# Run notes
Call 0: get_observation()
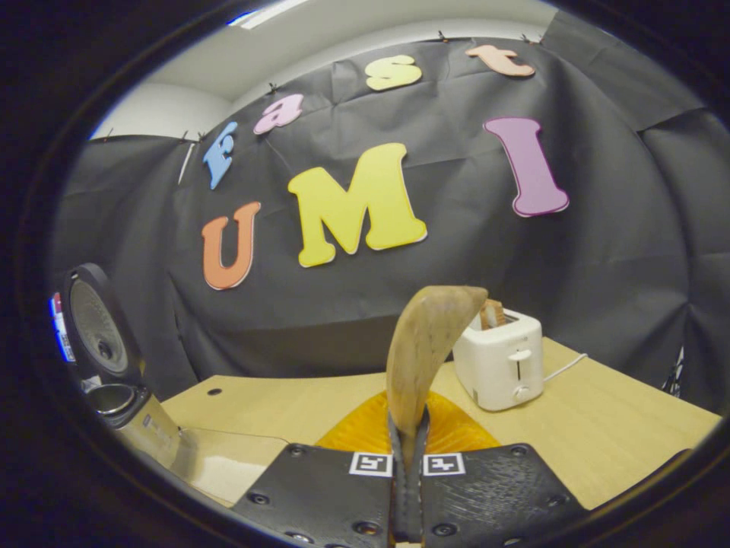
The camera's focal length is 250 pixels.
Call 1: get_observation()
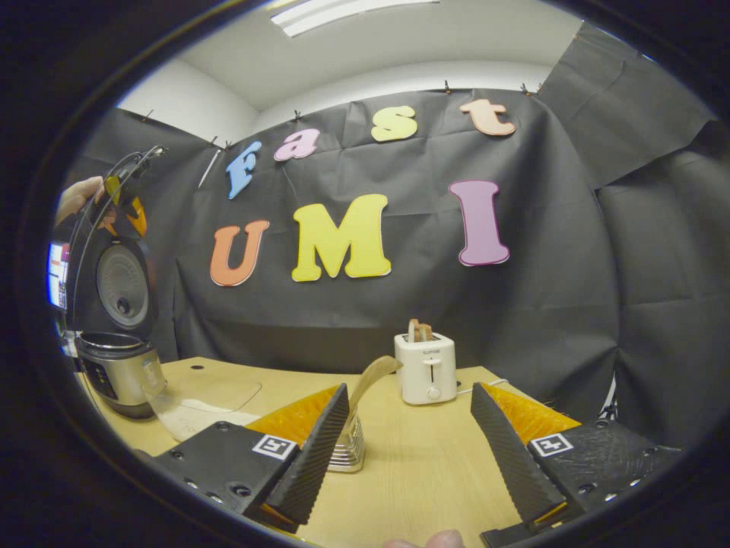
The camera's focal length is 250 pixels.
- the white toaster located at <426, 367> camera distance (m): 0.486
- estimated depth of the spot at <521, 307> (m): 0.636
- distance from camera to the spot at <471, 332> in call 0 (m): 0.391
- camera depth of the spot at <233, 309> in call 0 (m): 0.782
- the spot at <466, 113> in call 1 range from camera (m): 0.771
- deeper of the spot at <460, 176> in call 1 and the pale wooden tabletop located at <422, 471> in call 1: spot at <460, 176> in call 1
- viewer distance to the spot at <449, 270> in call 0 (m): 0.555
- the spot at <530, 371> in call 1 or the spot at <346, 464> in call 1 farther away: spot at <530, 371> in call 1
